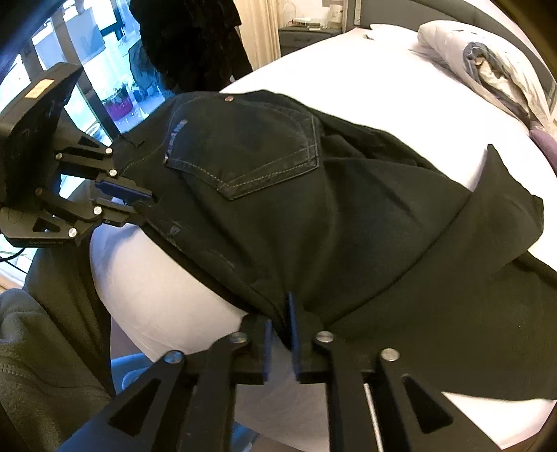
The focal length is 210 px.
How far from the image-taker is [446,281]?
132mm

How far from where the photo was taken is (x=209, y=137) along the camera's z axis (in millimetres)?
171

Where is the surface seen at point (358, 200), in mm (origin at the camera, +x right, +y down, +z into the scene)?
(64, -32, 158)

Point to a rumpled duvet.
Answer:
(487,66)

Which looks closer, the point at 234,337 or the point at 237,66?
the point at 234,337

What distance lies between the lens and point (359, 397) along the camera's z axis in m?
0.05

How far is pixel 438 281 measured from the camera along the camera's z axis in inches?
5.27

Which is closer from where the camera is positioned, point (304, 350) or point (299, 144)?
point (304, 350)

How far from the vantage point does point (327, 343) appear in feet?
0.25

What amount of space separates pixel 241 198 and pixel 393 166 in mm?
136

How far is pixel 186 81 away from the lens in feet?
2.38

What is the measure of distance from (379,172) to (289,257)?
10.6cm

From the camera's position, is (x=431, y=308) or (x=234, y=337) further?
(x=431, y=308)

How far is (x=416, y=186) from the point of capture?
6.13 inches

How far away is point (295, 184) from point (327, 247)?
55 millimetres

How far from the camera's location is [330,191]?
16.3cm

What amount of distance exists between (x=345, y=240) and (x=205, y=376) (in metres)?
0.12

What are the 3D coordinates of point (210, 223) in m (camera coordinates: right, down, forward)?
(-0.051, -0.014, 0.159)
